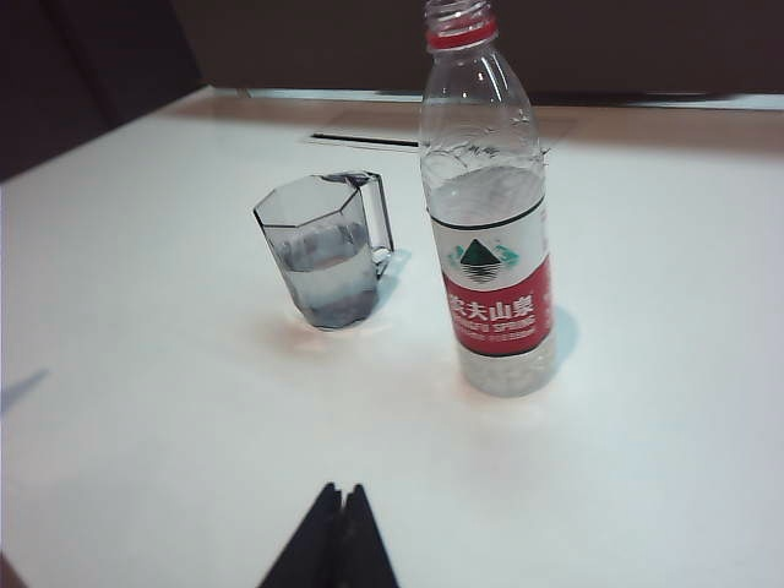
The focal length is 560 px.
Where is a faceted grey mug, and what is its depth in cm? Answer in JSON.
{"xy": [325, 223], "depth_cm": 38.3}
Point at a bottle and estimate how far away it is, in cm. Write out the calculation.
Pixel: (480, 152)
Edge pixels: (427, 201), (544, 192)
Span in pixels = √((544 − 427)² + (201 − 192)²) = 117 px
True span ≈ 5.9 cm
Distance from the camera = focal length × true span / span in pixels = 560 × 5.9 / 117 = 28.2 cm
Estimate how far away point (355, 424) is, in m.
0.362
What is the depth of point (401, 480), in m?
0.321
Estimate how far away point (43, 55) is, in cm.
220.4
